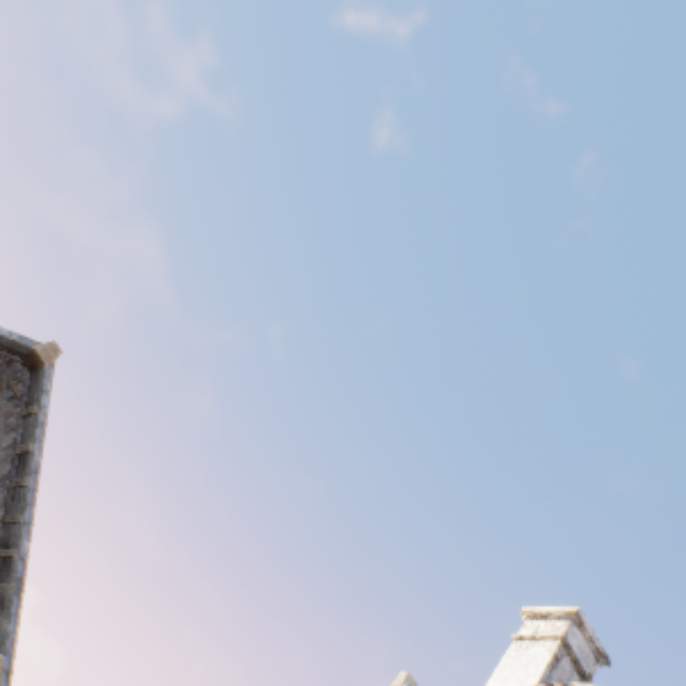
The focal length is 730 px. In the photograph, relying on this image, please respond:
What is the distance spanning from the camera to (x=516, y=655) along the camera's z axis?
48.1ft

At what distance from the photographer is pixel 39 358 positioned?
1061 cm

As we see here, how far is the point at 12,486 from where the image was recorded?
10393mm

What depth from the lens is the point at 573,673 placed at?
46.8 feet
